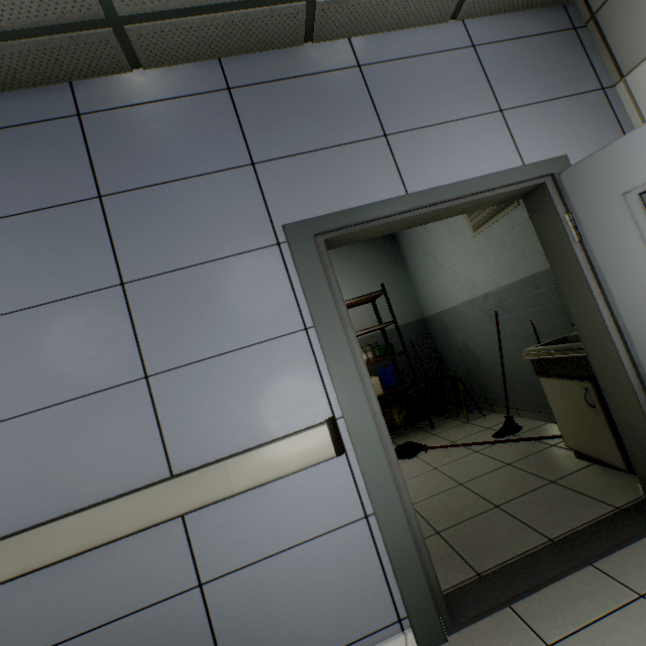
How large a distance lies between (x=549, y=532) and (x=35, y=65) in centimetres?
388

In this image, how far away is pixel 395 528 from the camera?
1.58 metres

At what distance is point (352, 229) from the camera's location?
5.96ft

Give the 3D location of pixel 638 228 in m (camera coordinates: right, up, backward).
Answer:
(1.64, 0.49, -1.68)

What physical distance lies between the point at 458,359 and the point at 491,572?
360cm

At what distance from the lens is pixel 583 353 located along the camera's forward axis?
2254 mm

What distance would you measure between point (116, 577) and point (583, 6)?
14.4 ft

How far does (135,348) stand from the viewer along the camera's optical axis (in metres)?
1.59

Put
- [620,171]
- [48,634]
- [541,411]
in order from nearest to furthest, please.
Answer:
[48,634] < [620,171] < [541,411]

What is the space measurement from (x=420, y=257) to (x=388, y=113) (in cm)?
356

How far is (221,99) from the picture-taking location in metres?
1.85

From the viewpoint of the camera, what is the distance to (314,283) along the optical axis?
5.64 ft

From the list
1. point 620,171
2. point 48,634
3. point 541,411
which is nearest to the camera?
point 48,634

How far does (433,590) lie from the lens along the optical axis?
5.16 feet

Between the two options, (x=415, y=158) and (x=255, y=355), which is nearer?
(x=255, y=355)

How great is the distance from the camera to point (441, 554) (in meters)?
2.11

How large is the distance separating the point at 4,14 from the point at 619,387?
367 centimetres

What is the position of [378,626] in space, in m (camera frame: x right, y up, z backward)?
(0.26, -1.43, -1.53)

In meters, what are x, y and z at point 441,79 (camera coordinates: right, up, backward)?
(0.76, 1.55, -2.06)

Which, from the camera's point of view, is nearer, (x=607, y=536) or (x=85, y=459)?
(x=85, y=459)

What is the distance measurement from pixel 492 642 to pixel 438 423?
3586 millimetres

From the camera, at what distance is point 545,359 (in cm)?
267

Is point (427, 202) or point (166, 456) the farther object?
point (427, 202)
